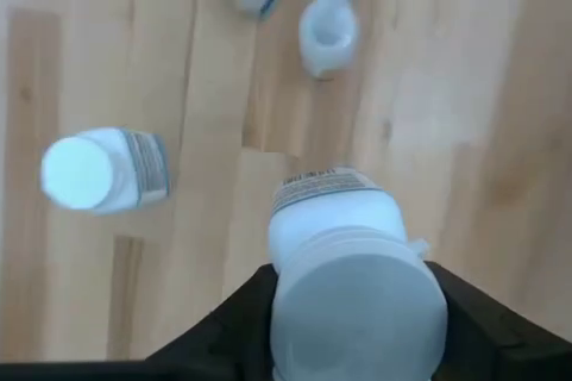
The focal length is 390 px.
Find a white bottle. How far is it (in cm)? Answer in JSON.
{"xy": [104, 174], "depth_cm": 20.4}
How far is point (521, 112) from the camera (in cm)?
27.2
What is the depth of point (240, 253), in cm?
29.4
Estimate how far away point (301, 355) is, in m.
0.084
